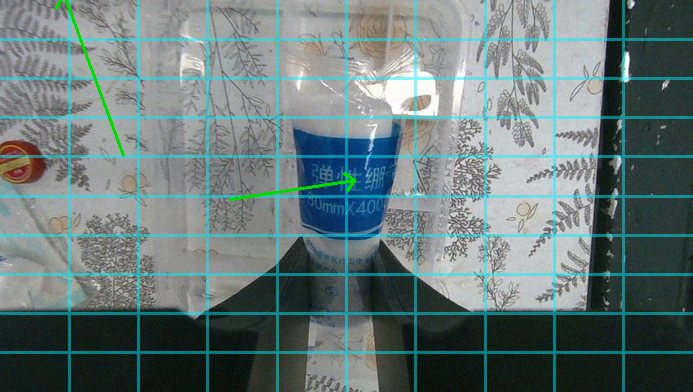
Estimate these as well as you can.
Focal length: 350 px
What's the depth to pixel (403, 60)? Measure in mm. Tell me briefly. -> The z-distance from the camera to pixel (403, 60) is 186 mm.
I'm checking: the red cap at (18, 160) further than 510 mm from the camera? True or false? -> false
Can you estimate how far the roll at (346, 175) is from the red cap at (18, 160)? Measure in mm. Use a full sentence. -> The vector from the red cap at (18, 160) to the roll at (346, 175) has a length of 222 mm.
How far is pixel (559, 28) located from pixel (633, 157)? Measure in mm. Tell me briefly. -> Pixel (559, 28) and pixel (633, 157) sit about 80 mm from each other.
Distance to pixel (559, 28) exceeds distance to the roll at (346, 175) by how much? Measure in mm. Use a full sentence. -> How much farther pixel (559, 28) is than the roll at (346, 175) from the camera: 73 mm.
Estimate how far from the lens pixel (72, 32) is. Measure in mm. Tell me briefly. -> The range from the camera to pixel (72, 32) is 197 mm.
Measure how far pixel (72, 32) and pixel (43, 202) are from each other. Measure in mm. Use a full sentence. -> A string stretched from pixel (72, 32) to pixel (43, 202) would measure 106 mm.
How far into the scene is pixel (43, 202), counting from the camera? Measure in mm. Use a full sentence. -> The estimated depth of pixel (43, 202) from the camera is 219 mm.
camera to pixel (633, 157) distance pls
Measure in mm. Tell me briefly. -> The camera is separated from pixel (633, 157) by 186 mm.
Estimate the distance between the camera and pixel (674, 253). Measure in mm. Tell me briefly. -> Pixel (674, 253) lies at roughly 195 mm from the camera.
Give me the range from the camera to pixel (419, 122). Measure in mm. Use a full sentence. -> Seen from the camera, pixel (419, 122) lies at a depth of 192 mm.
